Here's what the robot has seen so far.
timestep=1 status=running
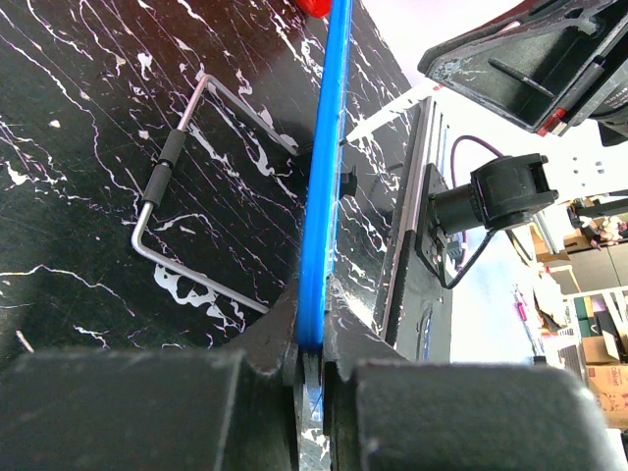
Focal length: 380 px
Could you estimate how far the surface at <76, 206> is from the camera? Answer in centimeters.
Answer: about 19.5 cm
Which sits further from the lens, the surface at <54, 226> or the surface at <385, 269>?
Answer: the surface at <385, 269>
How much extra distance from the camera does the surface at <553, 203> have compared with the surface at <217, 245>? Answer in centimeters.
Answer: about 19.5 cm
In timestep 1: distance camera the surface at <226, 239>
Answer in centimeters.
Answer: about 26.5 cm
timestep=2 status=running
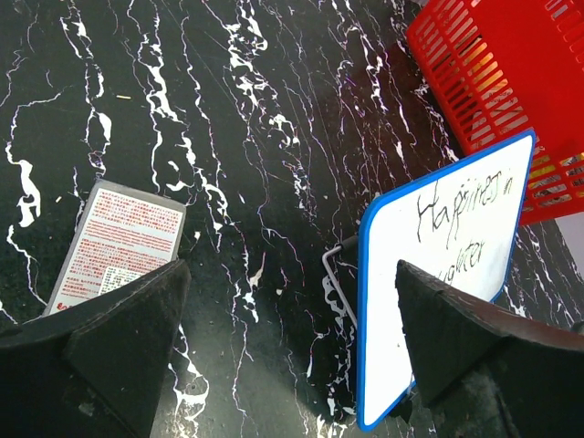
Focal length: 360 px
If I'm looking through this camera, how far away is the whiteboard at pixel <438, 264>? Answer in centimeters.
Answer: about 29.7 cm
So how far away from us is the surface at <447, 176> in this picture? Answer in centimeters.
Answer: about 26.7 cm
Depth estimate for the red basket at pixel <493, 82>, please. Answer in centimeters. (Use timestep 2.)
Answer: about 51.4 cm
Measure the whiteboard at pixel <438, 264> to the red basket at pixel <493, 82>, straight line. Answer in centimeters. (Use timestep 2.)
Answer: about 36.6 cm
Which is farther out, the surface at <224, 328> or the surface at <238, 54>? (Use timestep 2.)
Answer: the surface at <238, 54>
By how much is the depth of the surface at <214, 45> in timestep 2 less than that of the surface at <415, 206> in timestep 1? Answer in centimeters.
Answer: 12.3 cm
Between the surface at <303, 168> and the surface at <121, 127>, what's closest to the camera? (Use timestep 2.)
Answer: the surface at <121, 127>
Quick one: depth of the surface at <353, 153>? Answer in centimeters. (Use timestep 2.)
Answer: about 44.9 cm
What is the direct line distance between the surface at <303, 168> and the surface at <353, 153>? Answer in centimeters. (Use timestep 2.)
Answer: about 8.7 cm
